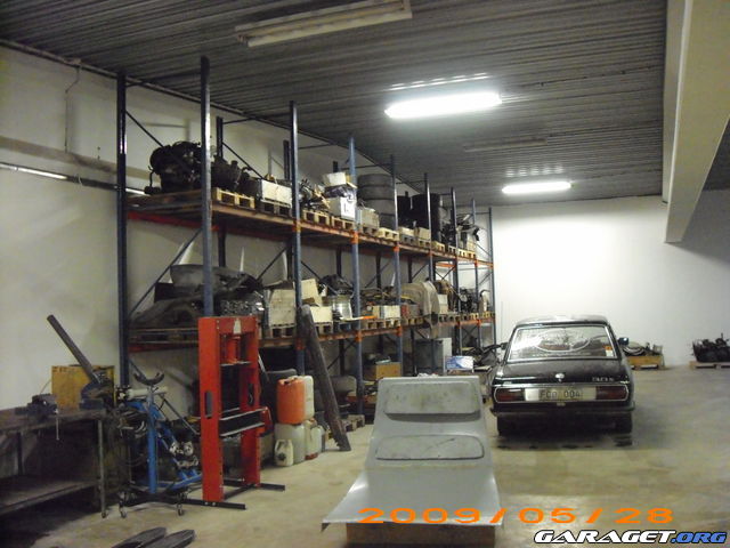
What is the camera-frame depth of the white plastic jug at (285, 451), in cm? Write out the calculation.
Edge pixels: (284, 439), (284, 467)
Real span parallel to the image plane ≈ 28.8 cm
Span in the image = 467 - 439 = 28 px
Focal length ≈ 780 px
Depth = focal length · real span / span in the image = 780 · 28.8 / 28 = 802.3 cm
